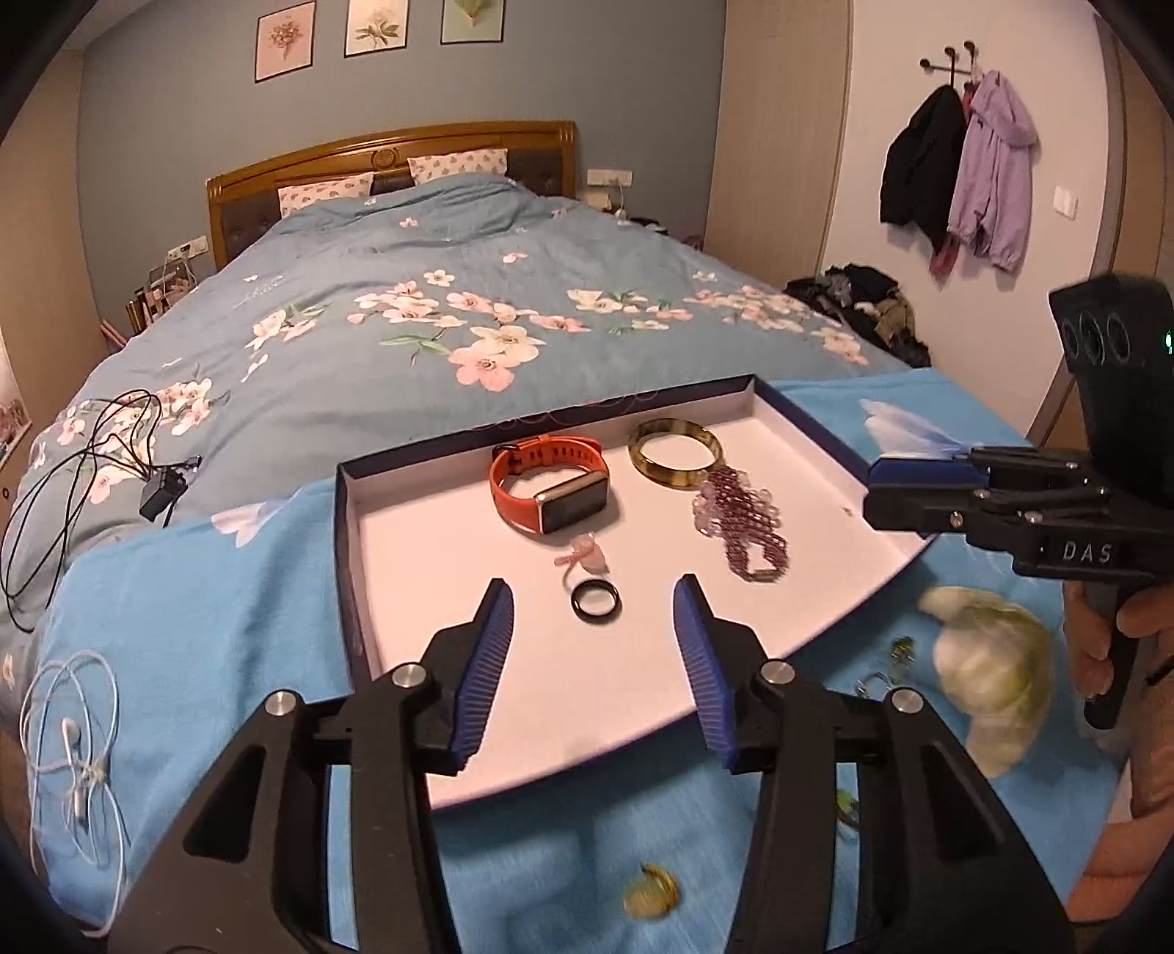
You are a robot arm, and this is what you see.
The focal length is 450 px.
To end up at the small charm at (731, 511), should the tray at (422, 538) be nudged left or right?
right
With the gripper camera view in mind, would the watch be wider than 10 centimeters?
no
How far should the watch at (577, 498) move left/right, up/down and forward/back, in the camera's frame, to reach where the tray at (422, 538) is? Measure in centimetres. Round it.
left 8 centimeters, down 2 centimeters, back 0 centimeters
